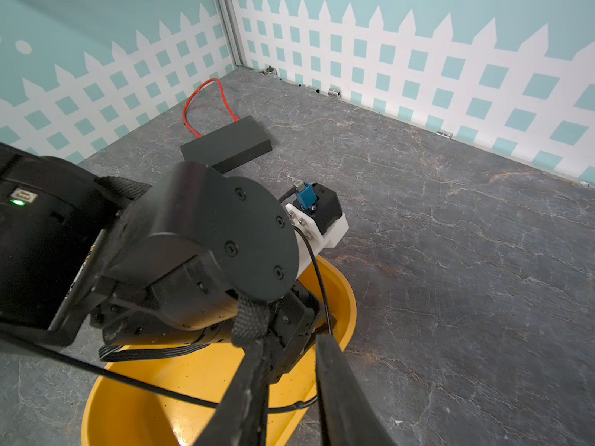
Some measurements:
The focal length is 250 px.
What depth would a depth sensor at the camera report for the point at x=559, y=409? roughly 23.6 centimeters
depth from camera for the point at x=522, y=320 roughly 27.9 centimeters
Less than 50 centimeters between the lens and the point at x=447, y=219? yes
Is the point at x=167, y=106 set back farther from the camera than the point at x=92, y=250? yes
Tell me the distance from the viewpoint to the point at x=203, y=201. roughly 10.1 centimeters
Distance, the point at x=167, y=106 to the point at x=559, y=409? roughly 88.2 centimeters
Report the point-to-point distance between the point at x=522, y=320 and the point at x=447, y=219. roughly 13.5 centimeters
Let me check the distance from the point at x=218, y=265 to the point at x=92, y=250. roughly 9.4 centimeters
